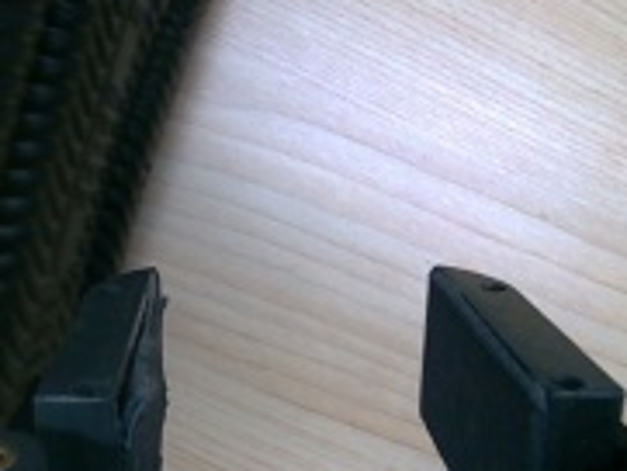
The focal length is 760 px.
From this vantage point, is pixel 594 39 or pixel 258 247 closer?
pixel 258 247

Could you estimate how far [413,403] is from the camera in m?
0.207

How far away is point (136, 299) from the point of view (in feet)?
0.315

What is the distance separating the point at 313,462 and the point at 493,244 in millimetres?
80

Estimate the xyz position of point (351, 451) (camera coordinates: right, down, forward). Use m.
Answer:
(0.010, 0.058, 0.202)

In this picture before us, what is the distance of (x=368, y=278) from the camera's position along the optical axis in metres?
0.213

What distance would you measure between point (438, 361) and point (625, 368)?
5.28 inches

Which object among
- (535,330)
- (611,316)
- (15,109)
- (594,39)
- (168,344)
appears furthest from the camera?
(594,39)

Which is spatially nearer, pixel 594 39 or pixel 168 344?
pixel 168 344

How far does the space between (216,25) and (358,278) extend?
8.6 cm

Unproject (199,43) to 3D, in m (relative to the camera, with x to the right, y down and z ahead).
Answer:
(-0.034, -0.057, 0.223)

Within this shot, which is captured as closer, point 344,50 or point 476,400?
point 476,400

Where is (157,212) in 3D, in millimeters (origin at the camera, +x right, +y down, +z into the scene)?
(-44, -6, 209)

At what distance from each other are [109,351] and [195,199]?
0.436 ft

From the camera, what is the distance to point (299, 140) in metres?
0.220

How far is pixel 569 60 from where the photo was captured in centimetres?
24.0

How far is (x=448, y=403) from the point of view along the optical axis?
9.8 centimetres

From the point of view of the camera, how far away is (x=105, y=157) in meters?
0.162

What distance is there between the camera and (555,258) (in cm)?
22.4

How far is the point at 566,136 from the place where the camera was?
23.3 cm

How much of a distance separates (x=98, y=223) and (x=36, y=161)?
40 millimetres

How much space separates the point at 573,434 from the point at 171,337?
14.3 cm

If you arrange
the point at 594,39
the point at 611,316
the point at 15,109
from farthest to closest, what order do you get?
the point at 594,39
the point at 611,316
the point at 15,109
